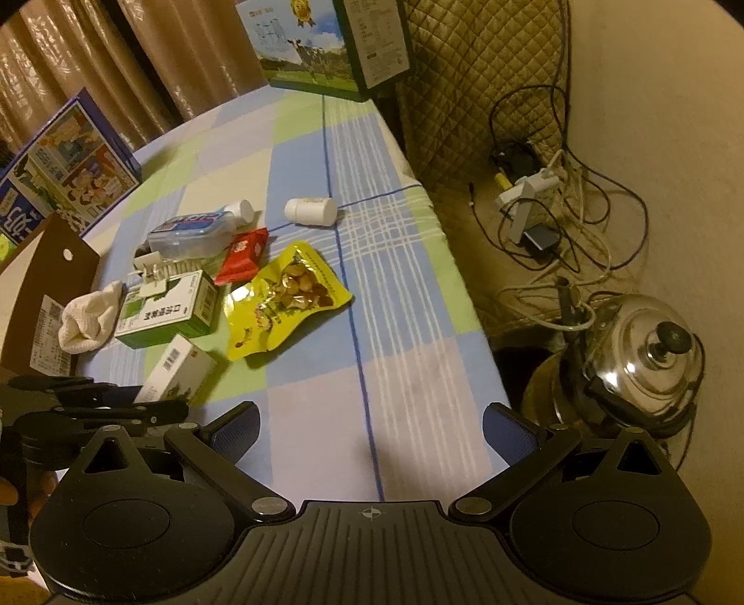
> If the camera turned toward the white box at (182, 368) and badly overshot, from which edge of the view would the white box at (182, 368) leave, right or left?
right
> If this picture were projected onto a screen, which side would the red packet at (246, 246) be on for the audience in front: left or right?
left
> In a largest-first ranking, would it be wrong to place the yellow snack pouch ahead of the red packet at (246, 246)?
no
